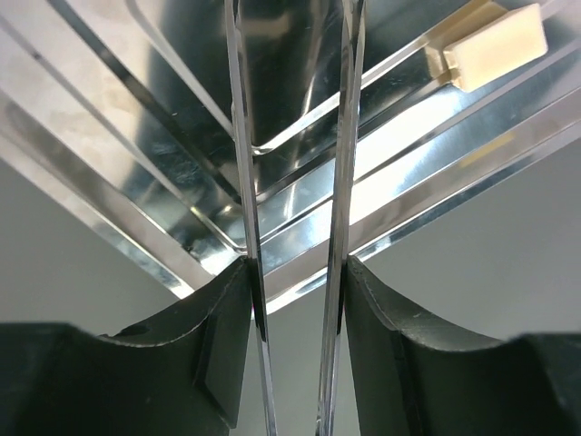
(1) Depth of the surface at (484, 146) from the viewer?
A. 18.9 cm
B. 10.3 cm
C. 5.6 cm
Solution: A
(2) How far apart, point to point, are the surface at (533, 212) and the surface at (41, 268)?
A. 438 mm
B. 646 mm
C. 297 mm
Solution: C
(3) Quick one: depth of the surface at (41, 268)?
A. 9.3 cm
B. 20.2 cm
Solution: B
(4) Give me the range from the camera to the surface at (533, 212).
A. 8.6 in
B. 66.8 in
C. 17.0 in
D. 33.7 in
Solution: A
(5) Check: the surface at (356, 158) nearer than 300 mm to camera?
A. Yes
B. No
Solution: A
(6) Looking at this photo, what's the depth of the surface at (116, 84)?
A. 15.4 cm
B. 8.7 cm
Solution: A
